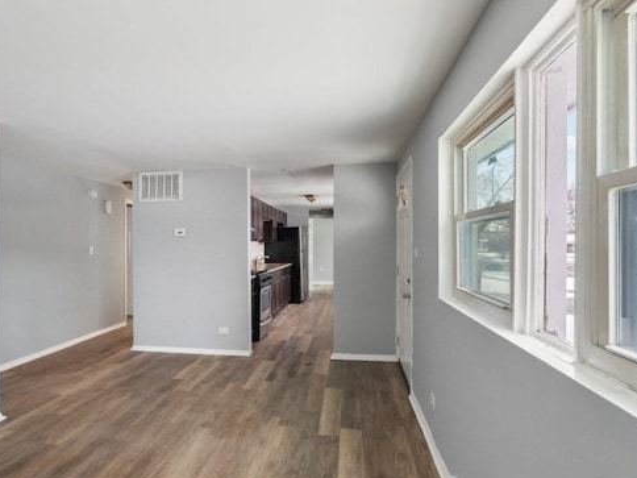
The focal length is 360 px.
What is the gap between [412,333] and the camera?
325cm

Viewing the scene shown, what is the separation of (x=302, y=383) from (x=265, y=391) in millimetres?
397

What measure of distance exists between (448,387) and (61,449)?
2.54m

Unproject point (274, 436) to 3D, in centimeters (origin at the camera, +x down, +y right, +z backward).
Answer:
(142, -32, -252)

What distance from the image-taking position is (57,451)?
7.27 feet

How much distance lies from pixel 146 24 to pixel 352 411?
2.92 meters

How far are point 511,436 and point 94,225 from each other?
219 inches

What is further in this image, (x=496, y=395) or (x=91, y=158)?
(x=91, y=158)

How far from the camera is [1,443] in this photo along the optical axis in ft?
7.43

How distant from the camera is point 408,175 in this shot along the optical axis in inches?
137

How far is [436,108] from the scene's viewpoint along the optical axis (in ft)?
8.01

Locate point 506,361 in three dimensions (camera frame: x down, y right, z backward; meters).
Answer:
(0.46, 0.69, -1.40)

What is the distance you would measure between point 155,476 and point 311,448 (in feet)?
3.23

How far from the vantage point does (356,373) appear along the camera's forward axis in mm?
3835

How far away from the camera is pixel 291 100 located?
2.43 metres

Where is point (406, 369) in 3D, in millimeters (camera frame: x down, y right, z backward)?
(1310, 860, -3650)

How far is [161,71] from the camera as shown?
194cm

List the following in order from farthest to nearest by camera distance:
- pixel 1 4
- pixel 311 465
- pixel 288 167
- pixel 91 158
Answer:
pixel 288 167
pixel 91 158
pixel 311 465
pixel 1 4

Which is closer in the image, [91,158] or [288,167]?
[91,158]

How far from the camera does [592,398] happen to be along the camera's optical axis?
35.7 inches

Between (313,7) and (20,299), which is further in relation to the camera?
(20,299)

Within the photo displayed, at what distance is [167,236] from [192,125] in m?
2.08

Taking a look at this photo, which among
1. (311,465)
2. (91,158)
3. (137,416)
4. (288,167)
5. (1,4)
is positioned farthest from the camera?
(288,167)
